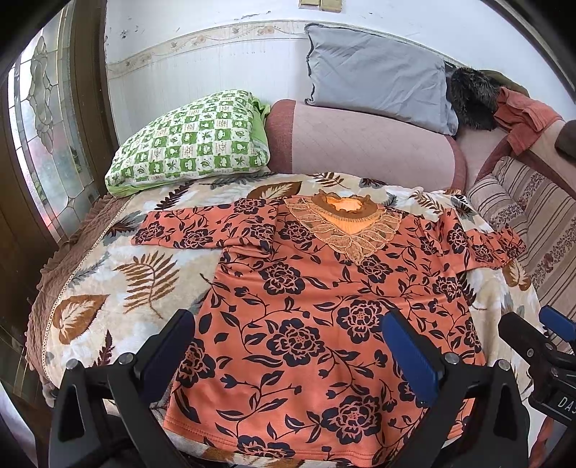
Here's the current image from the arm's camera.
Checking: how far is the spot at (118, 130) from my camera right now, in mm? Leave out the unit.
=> 782
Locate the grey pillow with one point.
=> (378, 75)
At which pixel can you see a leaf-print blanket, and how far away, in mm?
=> (118, 288), 318mm
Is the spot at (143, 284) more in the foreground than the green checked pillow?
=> Yes
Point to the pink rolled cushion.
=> (370, 144)
